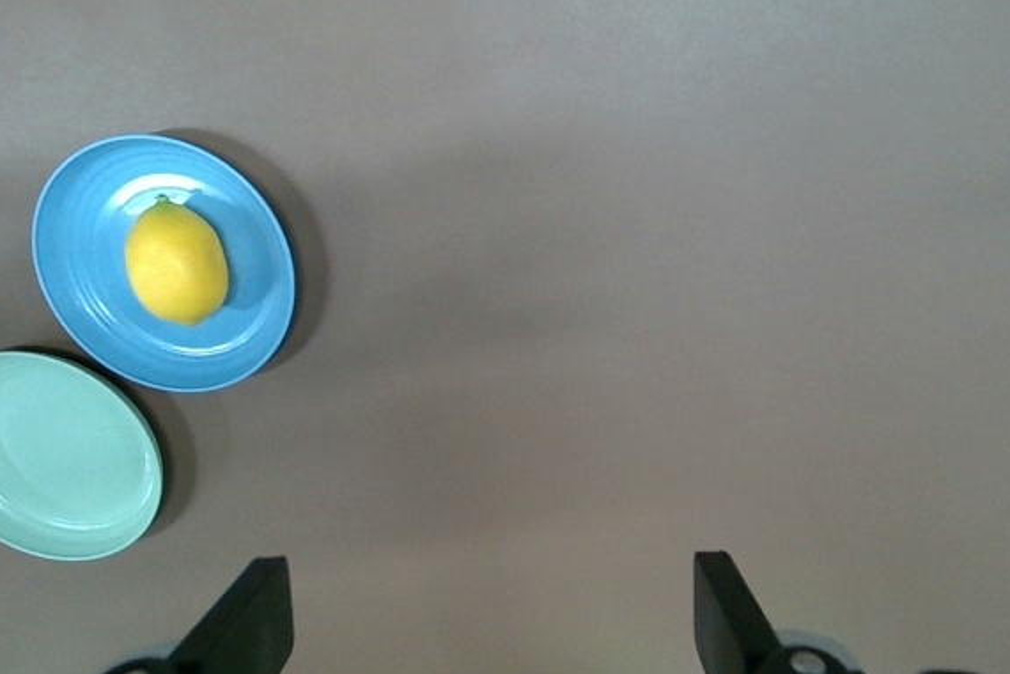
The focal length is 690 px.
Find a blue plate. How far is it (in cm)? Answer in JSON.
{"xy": [80, 213], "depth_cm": 50.6}
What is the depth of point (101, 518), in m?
0.600
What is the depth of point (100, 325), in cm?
53.0
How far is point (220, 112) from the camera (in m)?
0.490
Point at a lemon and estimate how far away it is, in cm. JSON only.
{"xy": [176, 263], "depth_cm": 46.4}
